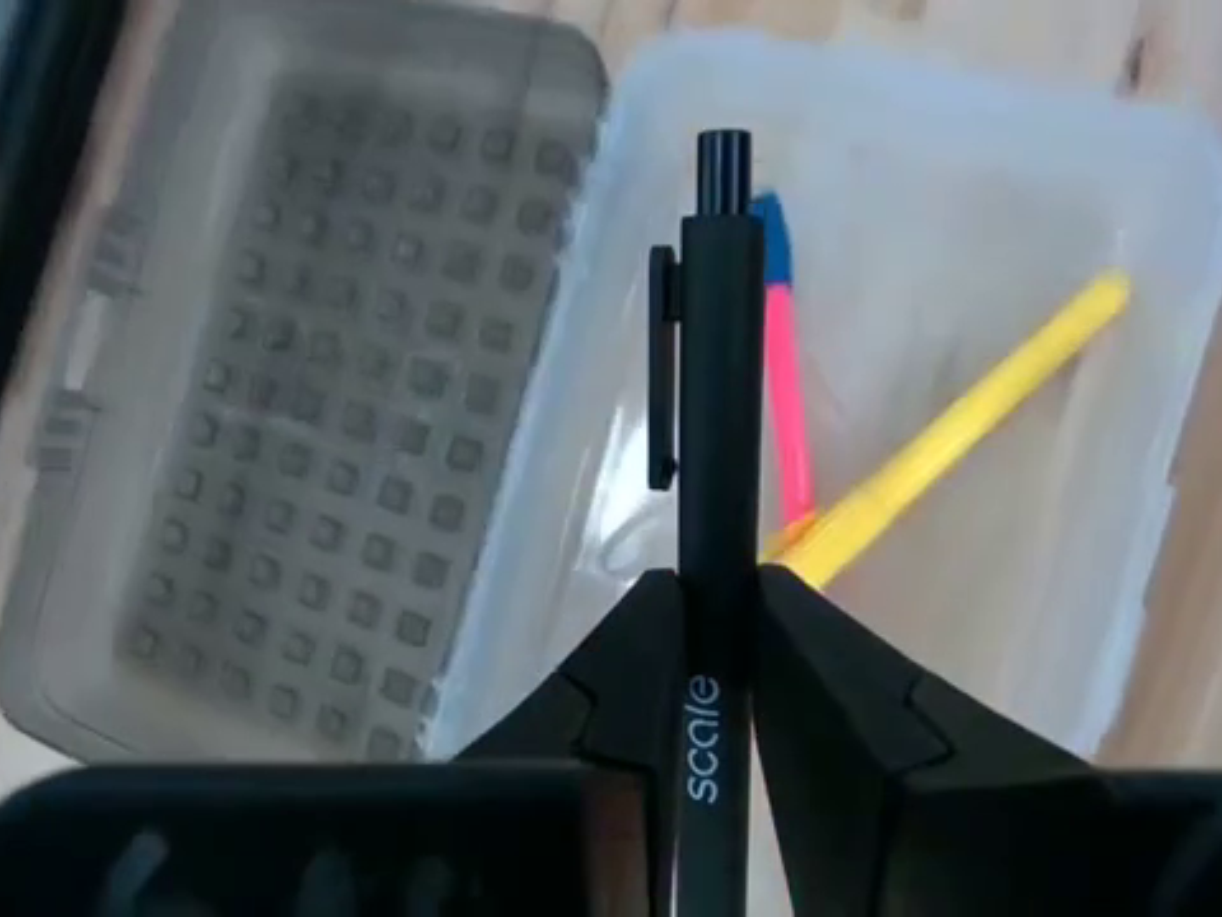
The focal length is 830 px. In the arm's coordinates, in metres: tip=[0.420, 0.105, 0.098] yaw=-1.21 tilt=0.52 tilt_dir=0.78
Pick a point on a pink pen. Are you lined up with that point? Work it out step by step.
Pink pen: pixel (787, 383)
Where the gripper would land: (723, 610)
Gap right in the picture ≈ 0.003 m
Gap up in the picture ≈ 0.049 m
Picture right, in the arm's axes = (cos(yaw), sin(yaw)) = (cos(-1.21), sin(-1.21)) = (0.353, -0.936)
Picture up, in the arm's axes = (-sin(yaw), cos(yaw)) = (0.936, 0.353)
Move = gap right * picture right + gap up * picture up = 0.003 * (0.353, -0.936) + 0.049 * (0.936, 0.353) = (0.047, 0.014) m
New position = tip + move = (0.420, 0.105) + (0.047, 0.014) = (0.467, 0.119) m
Distance to move = sqrt(0.047^2 + 0.014^2) = 0.049 m
Lined up (within 0.02 m)? 0.049 >= 0.02, so no
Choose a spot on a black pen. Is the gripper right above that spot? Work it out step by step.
Black pen: pixel (714, 383)
Where the gripper would land: (723, 610)
Gap right in the picture ≈ 0.001 m
Gap up in the picture ≈ 0.026 m
Picture right, in the arm's axes = (cos(yaw), sin(yaw)) = (cos(-1.21), sin(-1.21)) = (0.353, -0.936)
Picture up, in the arm's axes = (-sin(yaw), cos(yaw)) = (0.936, 0.353)
Move = gap right * picture right + gap up * picture up = 0.001 * (0.353, -0.936) + 0.026 * (0.936, 0.353) = (0.025, 0.008) m
New position = tip + move = (0.420, 0.105) + (0.025, 0.008) = (0.445, 0.113) m
Distance to move = sqrt(0.025^2 + 0.008^2) = 0.026 m
Lined up (within 0.02 m)? 0.026 >= 0.02, so no
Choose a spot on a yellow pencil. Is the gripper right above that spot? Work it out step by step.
Yellow pencil: pixel (976, 419)
Where the gripper would land: (723, 610)
Gap right in the picture ≈ 0.045 m
Gap up in the picture ≈ 0.038 m
Picture right, in the arm's axes = (cos(yaw), sin(yaw)) = (cos(-1.21), sin(-1.21)) = (0.353, -0.936)
Picture up, in the arm's axes = (-sin(yaw), cos(yaw)) = (0.936, 0.353)
Move = gap right * picture right + gap up * picture up = 0.045 * (0.353, -0.936) + 0.038 * (0.936, 0.353) = (0.051, -0.029) m
New position = tip + move = (0.420, 0.105) + (0.051, -0.029) = (0.471, 0.076) m
Distance to move = sqrt(0.051^2 + (-0.029)^2) = 0.059 m
Lined up (within 0.02 m)? 0.059 >= 0.02, so no
